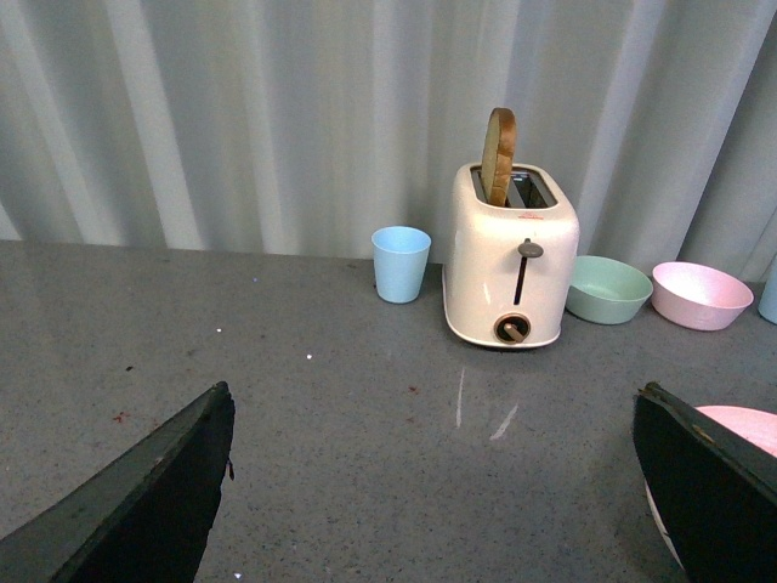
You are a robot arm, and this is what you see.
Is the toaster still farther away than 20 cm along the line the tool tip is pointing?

Yes.

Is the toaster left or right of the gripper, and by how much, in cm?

11.7 cm to the right.

